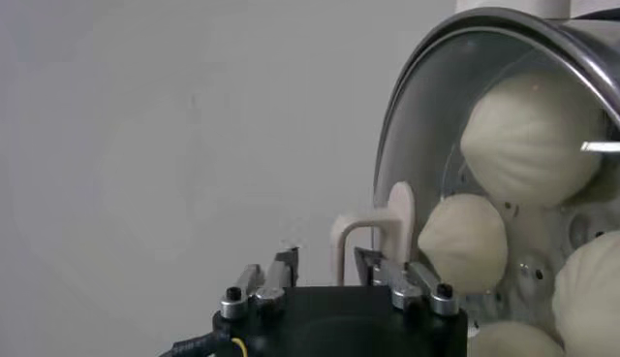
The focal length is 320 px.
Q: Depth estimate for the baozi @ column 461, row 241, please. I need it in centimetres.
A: 23.2 centimetres
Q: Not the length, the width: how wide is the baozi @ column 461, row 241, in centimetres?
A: 6.2 centimetres
